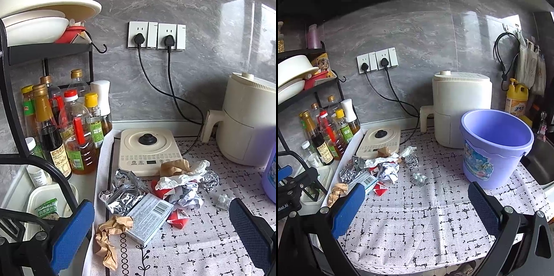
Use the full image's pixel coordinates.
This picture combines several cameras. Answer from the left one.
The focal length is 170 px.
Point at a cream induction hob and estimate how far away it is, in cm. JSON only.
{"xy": [146, 150], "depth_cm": 48.2}
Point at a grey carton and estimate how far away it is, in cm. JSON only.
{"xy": [150, 218], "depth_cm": 30.7}
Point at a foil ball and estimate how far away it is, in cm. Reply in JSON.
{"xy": [211, 179], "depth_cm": 39.6}
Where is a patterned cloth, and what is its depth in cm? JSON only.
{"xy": [188, 266], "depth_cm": 24.7}
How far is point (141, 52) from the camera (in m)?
0.455
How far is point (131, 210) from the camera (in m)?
0.320
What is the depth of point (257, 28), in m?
0.424
